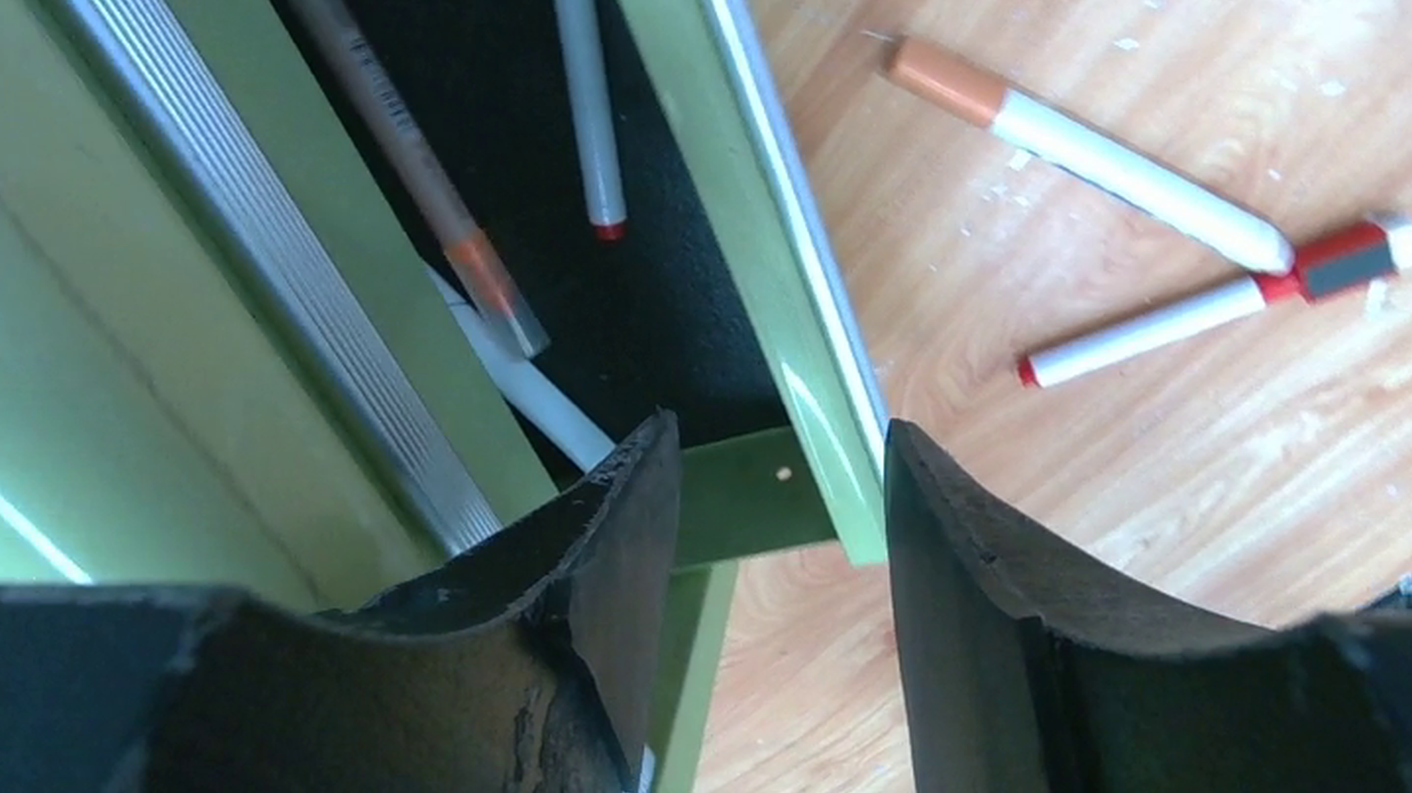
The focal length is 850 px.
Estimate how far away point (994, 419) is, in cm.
28.0
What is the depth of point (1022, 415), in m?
0.278
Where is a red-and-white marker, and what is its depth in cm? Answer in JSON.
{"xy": [1365, 252], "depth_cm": 22.9}
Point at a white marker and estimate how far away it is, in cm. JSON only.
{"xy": [931, 71], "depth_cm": 22.0}
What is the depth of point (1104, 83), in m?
0.224
